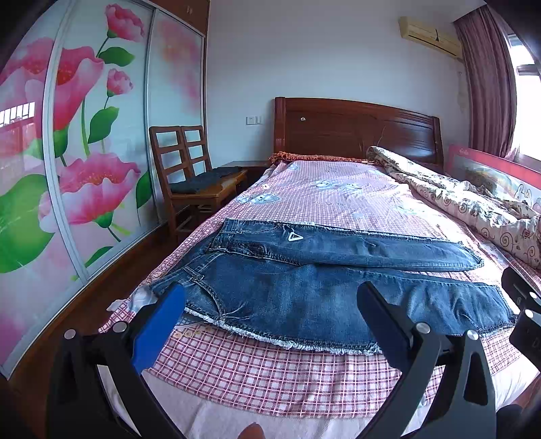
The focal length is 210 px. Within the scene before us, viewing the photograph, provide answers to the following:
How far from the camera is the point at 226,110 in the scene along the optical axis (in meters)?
1.920

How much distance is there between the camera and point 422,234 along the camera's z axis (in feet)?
1.797

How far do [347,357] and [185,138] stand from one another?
159.0 cm

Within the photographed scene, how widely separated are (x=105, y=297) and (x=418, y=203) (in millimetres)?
1831

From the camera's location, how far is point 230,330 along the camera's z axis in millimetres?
259

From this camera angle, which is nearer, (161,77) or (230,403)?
(230,403)

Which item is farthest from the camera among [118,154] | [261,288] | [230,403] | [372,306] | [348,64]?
[348,64]

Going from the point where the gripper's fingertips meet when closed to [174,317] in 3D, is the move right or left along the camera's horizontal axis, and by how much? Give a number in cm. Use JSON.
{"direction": "left", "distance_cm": 4.9}

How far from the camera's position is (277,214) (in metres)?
0.696

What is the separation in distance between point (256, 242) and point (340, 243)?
0.680ft

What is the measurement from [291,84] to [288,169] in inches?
43.21

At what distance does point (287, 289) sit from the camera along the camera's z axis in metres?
0.349

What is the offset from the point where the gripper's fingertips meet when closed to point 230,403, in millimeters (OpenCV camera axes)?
(-47, 173, 45)

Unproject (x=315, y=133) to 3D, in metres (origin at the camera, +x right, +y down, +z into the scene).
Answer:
(0.418, -0.868, 1.773)

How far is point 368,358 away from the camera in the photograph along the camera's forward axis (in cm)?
22.3

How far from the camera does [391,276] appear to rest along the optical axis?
36.9 centimetres

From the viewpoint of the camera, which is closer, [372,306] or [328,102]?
[372,306]

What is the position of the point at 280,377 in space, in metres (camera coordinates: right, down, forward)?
(0.012, 0.191, 0.213)

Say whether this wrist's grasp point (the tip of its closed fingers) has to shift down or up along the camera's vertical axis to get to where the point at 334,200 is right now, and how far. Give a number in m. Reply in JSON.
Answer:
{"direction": "up", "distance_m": 0.144}

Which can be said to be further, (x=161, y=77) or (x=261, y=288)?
(x=161, y=77)

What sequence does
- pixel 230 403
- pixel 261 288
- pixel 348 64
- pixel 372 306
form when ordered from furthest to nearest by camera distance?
pixel 348 64
pixel 261 288
pixel 230 403
pixel 372 306

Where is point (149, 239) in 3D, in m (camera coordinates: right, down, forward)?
(-0.922, 0.101, 1.406)

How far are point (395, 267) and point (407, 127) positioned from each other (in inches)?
76.21

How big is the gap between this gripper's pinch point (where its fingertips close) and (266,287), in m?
0.232

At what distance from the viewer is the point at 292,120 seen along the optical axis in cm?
178.3

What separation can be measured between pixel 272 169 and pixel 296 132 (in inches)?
24.93

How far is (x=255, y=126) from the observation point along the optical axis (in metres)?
1.943
